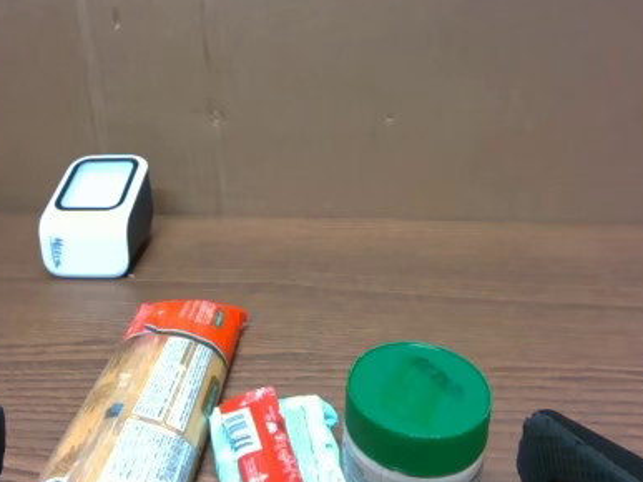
Input: How far does the camera sit from pixel [138, 203]?
Output: 21 inches.
Input: Which of these two is further from the camera: pixel [77, 344], pixel [143, 255]?
Output: Pixel [143, 255].
Input: What's the distance to pixel [557, 24] from the camera position?
Output: 21 inches.
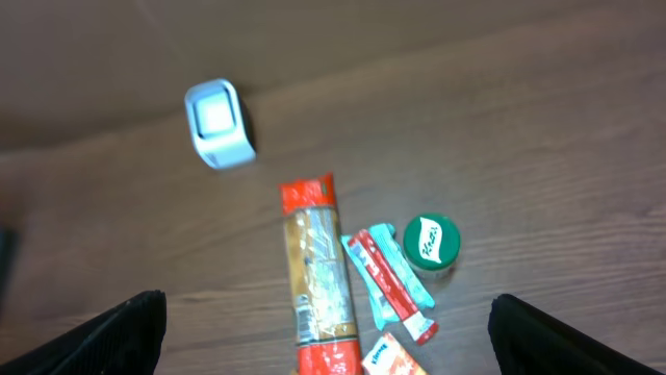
Input: How far does the camera sit from pixel [507, 206]?
Output: 19 inches.
Input: Which of these two is further from the camera: pixel [62, 134], pixel [53, 67]?
Output: Pixel [62, 134].
Input: What's the distance to pixel [275, 198] from the camera position?
Output: 22 inches.
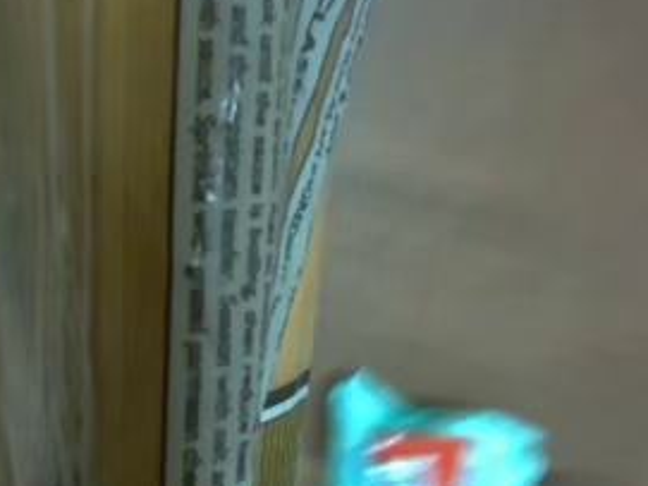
Input: How far does the camera sit from pixel [529, 116]?
Output: 13 inches.
Input: What's the distance to pixel [646, 120] from the camera position?
Output: 14 inches.
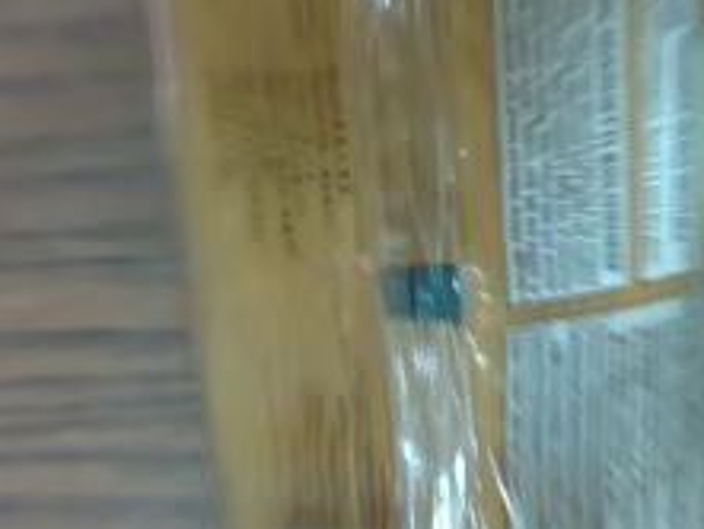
Input: How far does the camera sit from pixel [371, 495]?
Output: 6 inches.
Input: What's the distance to pixel [696, 81] from the camera position?
Output: 6 inches.
